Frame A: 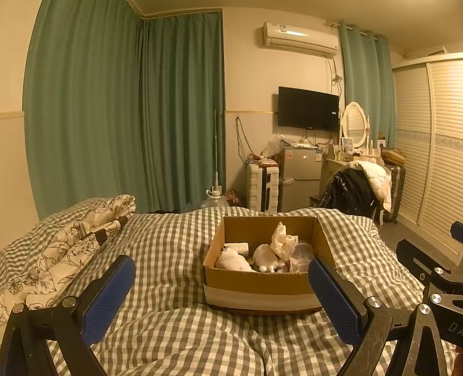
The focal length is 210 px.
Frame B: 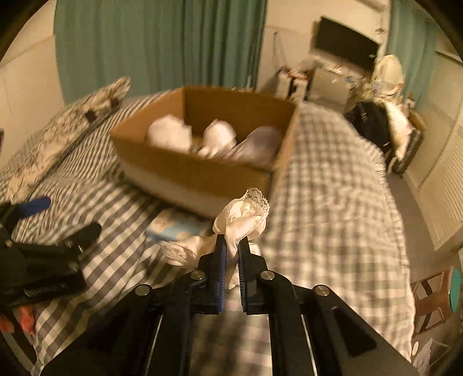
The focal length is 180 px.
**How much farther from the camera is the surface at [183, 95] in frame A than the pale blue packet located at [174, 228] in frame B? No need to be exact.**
187cm

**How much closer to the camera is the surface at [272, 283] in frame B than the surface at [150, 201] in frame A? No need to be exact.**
222cm

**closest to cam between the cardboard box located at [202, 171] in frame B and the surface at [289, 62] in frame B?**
The cardboard box located at [202, 171] in frame B

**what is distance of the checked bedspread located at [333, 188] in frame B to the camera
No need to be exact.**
23cm

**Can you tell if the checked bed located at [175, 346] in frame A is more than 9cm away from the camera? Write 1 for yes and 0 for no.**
1

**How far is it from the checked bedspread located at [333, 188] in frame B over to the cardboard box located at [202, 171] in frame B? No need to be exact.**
19cm

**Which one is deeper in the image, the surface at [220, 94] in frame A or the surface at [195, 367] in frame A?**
The surface at [220, 94] in frame A

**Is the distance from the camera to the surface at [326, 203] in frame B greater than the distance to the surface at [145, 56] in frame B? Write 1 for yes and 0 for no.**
0

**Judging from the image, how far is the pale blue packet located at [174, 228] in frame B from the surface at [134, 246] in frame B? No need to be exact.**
6cm

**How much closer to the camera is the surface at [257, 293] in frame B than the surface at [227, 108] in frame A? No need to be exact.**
206cm

